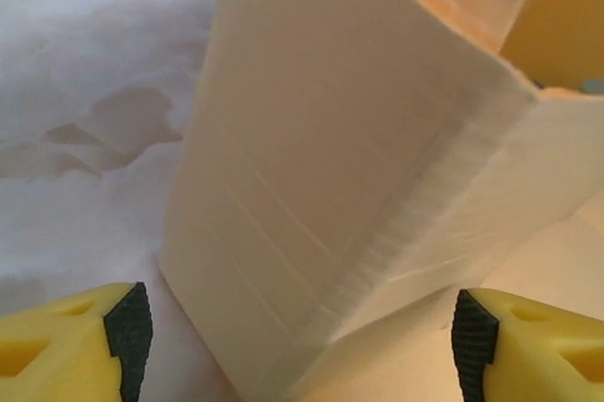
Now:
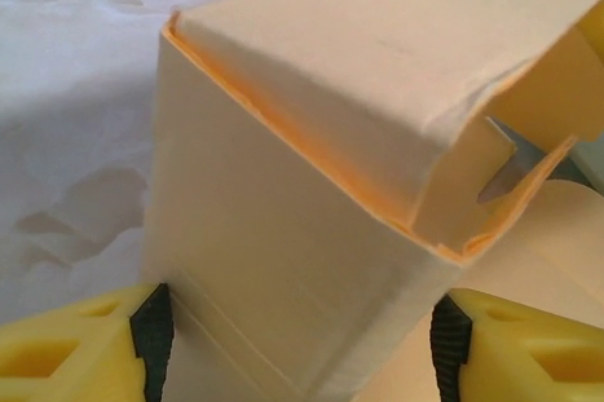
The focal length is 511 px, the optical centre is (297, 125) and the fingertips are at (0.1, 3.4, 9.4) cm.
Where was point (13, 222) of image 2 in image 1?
[44, 132]
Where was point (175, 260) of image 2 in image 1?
[230, 136]
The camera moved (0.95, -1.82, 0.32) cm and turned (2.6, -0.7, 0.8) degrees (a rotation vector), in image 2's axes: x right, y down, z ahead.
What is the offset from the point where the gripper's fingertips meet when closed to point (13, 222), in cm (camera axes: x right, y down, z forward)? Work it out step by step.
Same point in image 1: (44, 132)
Lens distortion: small
Without the rotation = (44, 132) rotated by (-2.6, 0.7, -0.8) degrees = (52, 159)
Shift in y = 159 − 222 = -63 px
Pixels from centre = 159 − 125 = 34 px
Depth = (focal length × move down − pixels from centre × move ahead) ÷ shift = (511 × (-1.82) − 34 × 0.32) ÷ (-63) = (-930.02 − 10.88) ÷ (-63) = -940.9 ÷ (-63) = 14.9 cm
Right of the camera = (x − centre x) × depth ÷ focal length = (13 − 297) × 14.9 ÷ 511 = -8.3 cm
Down from the camera = (y − centre y) × depth ÷ focal length = (222 − 125) × 14.9 ÷ 511 = 2.8 cm
Offset = (right, down, depth) − fingertips = (-8.3, 2.8, 14.9) − (0.1, 3.4, 9.4) = (-8.4, -0.6, 5.5) cm
Between the fingers? no
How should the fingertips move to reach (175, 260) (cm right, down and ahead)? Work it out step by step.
Same point in image 1: (230, 136)
Lens distortion: small
Without the rotation = (230, 136) rotated by (-2.6, 0.7, -0.8) degrees = (237, 160)
Shift in y = 160 − 260 = -100 px
Pixels from centre = 160 − 125 = 35 px
Depth = (focal length × move down − pixels from centre × move ahead) ÷ shift = (511 × (-1.82) − 35 × 0.32) ÷ (-100) = (-930.02 − 11.2) ÷ (-100) = -941.22 ÷ (-100) = 9.4 cm
Right of the camera = (x − centre x) × depth ÷ focal length = (175 − 297) × 9.4 ÷ 511 = -2.2 cm
Down from the camera = (y − centre y) × depth ÷ focal length = (260 − 125) × 9.4 ÷ 511 = 2.5 cm
Offset = (right, down, depth) − fingertips = (-2.2, 2.5, 9.4) − (0.1, 3.4, 9.4) = (-2.3, -0.9, 0.0) cm
Between the fingers? maybe
